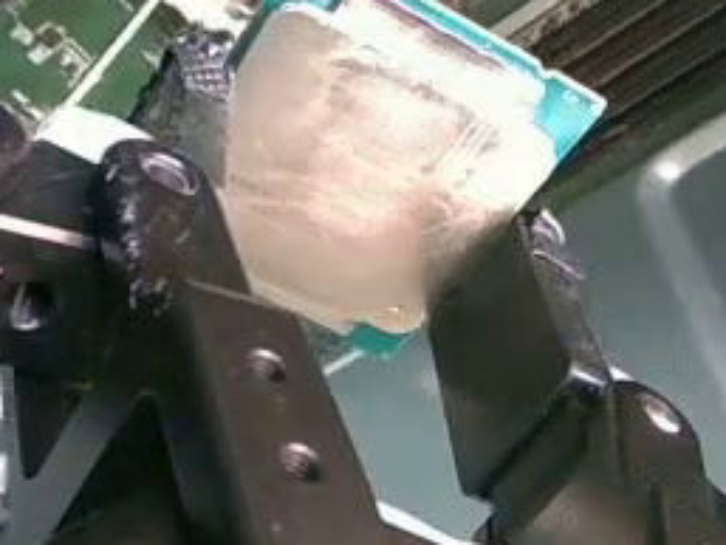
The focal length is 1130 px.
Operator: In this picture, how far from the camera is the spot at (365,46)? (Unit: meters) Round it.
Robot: 0.13 m.
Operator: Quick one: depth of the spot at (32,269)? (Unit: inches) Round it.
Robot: 4 in.
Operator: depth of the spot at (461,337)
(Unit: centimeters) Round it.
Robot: 15 cm.
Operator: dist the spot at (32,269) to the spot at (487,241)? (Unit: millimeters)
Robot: 68 mm.
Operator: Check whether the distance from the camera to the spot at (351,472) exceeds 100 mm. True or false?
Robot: False.
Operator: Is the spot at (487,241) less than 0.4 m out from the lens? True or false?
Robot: True.
